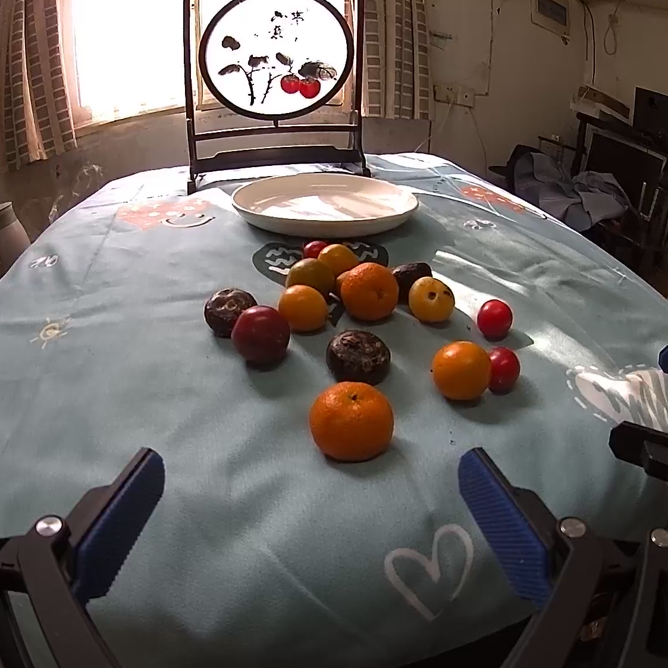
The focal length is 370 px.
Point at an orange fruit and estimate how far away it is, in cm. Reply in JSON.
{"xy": [351, 418], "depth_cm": 17.6}
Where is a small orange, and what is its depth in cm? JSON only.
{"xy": [367, 289], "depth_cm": 27.3}
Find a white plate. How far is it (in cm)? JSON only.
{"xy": [331, 206], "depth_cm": 51.2}
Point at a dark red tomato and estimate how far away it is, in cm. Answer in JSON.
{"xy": [493, 319], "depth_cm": 26.7}
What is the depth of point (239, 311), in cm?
27.7
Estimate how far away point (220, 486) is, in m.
0.167
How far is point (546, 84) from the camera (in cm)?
107.6
